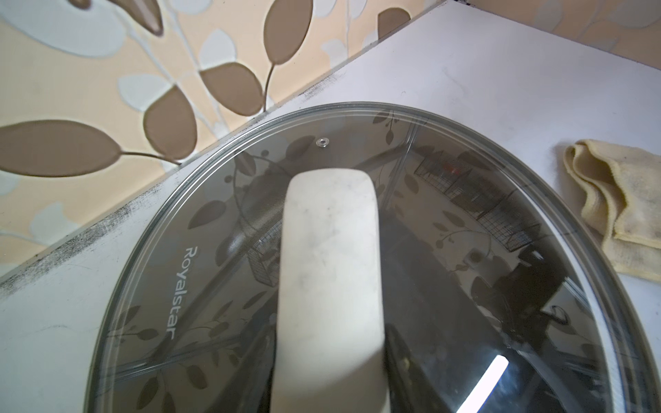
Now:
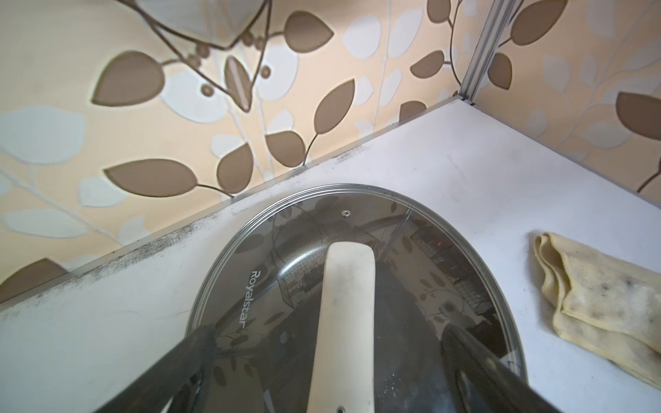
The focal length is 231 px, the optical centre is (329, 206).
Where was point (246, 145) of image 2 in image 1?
[175, 88]
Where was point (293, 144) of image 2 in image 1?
[243, 82]
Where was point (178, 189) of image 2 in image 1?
[96, 162]
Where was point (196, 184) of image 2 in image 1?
[121, 152]
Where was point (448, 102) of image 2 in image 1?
[436, 5]
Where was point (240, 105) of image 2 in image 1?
[145, 24]
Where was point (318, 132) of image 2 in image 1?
[274, 62]
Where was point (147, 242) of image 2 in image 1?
[73, 236]
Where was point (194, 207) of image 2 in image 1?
[129, 183]
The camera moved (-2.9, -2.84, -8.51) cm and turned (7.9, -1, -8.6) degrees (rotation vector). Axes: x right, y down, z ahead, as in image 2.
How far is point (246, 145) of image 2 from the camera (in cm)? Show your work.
In image 1: (175, 88)
Lens distortion: small, but non-square pixels can throw off triangulation
Estimated depth ≈ 41.0 cm
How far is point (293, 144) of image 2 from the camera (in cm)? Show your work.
In image 1: (243, 82)
Lens distortion: small, but non-square pixels can throw off triangulation
Estimated depth ≈ 46.3 cm
